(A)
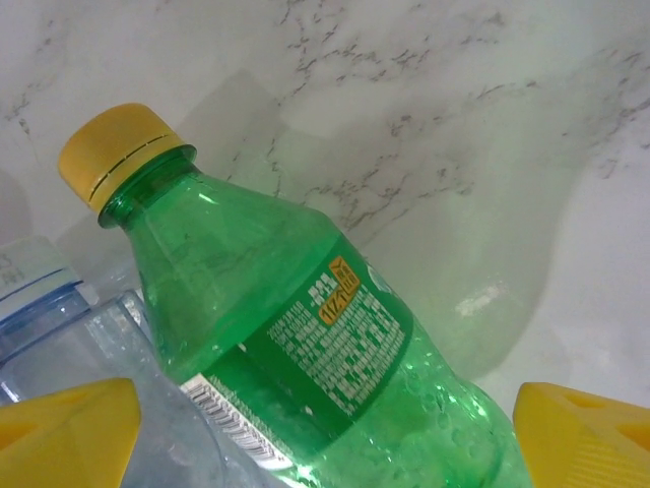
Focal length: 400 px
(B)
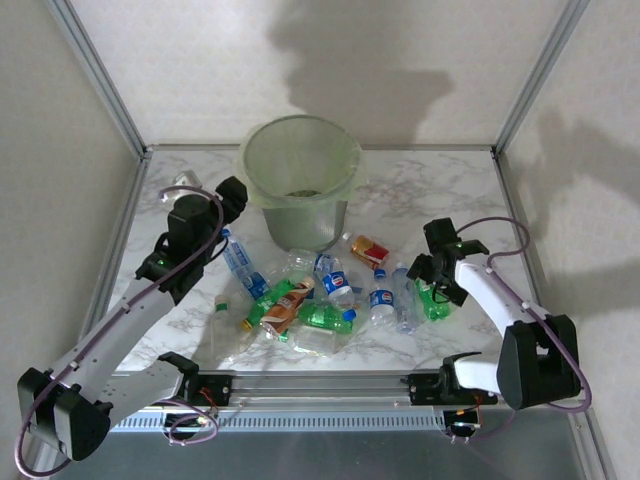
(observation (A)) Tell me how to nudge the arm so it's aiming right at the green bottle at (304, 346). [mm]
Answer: Left 5 millimeters / up 15 millimeters.
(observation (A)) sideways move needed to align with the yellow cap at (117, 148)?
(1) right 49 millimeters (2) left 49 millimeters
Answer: (2) left 49 millimeters
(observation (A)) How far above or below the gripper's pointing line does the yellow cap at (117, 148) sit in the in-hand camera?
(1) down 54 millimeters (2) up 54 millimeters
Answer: (2) up 54 millimeters
